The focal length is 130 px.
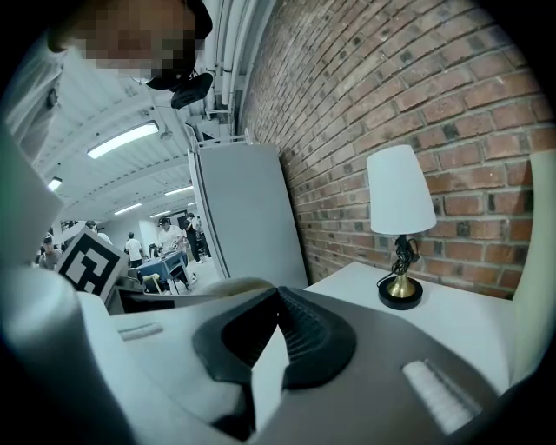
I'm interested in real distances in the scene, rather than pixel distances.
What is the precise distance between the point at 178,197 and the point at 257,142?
122.80 inches

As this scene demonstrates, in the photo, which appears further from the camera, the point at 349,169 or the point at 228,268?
the point at 228,268

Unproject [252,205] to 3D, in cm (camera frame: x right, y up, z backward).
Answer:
(-14.2, 9.4, -76.3)

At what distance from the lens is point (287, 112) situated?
27.01 inches

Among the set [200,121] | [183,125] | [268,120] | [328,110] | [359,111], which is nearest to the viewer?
[359,111]

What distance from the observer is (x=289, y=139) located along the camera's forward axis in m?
0.762

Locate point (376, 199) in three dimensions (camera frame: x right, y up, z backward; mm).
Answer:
(228, 50, -257)

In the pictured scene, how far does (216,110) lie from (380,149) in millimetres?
1958

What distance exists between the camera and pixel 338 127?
43.0cm

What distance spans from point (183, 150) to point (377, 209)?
11.653ft

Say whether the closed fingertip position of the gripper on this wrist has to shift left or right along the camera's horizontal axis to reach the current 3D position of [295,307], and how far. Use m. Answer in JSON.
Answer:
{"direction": "right", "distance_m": 0.020}

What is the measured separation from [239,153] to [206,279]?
2.701 metres

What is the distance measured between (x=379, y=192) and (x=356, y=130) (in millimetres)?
292

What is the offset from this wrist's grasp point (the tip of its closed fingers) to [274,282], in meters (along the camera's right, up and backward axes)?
(-0.009, -0.346, -0.703)

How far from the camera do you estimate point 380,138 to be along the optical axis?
30.5 cm

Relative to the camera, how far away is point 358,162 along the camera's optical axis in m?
0.413

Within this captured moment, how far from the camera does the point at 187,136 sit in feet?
6.666

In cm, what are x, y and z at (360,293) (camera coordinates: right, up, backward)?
(26.8, -22.8, -34.6)

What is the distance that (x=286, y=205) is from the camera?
2.757 ft

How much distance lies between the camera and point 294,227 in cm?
86.0

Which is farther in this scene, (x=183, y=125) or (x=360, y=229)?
(x=183, y=125)

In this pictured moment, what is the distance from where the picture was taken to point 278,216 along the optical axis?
821 mm

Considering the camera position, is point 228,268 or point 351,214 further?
point 228,268

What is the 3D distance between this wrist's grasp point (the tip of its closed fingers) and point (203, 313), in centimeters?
6.0

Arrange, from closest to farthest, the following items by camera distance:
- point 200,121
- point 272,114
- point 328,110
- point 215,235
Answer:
point 328,110 < point 215,235 < point 272,114 < point 200,121

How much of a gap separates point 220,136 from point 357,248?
8.228 feet

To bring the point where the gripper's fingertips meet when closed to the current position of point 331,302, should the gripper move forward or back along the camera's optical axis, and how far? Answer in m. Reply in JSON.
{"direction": "back", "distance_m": 0.032}
